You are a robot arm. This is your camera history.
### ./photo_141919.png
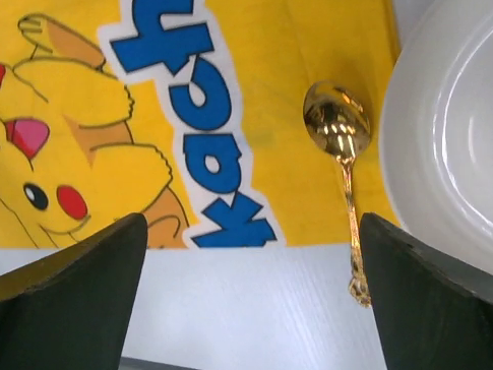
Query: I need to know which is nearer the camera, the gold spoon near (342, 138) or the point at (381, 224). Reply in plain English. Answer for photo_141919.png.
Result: Between the gold spoon near (342, 138) and the point at (381, 224), the lens is nearest to the point at (381, 224).
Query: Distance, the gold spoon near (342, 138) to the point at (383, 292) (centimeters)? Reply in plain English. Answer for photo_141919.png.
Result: The gold spoon near (342, 138) and the point at (383, 292) are 10.1 cm apart.
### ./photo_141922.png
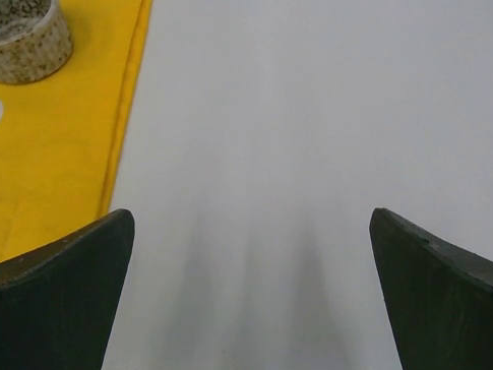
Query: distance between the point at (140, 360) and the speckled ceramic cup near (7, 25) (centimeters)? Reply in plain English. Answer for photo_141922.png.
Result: As the crow flies, the point at (140, 360) to the speckled ceramic cup near (7, 25) is 25.3 cm.
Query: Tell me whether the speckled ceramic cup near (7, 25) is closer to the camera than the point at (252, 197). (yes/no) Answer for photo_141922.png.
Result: No.
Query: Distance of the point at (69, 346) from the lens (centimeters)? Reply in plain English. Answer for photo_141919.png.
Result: Relative to the camera, the point at (69, 346) sits at a depth of 9.2 cm.
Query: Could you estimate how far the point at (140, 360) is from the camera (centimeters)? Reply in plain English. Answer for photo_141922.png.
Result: The distance between the lens and the point at (140, 360) is 19.1 cm.
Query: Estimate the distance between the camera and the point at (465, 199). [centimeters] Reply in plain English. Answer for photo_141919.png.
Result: Seen from the camera, the point at (465, 199) lies at a depth of 20.6 cm.
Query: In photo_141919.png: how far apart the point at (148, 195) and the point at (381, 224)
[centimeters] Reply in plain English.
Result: Taking depth into account, the point at (148, 195) and the point at (381, 224) are 21.2 cm apart.
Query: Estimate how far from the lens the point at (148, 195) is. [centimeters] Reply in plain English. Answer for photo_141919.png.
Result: Judging by eye, the point at (148, 195) is 30.5 cm from the camera.
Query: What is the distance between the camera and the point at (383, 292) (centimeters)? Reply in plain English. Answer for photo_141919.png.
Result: The distance from the camera to the point at (383, 292) is 12.2 cm.
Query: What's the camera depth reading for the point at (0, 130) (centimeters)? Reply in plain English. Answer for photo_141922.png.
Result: The range from the camera to the point at (0, 130) is 25.2 cm.
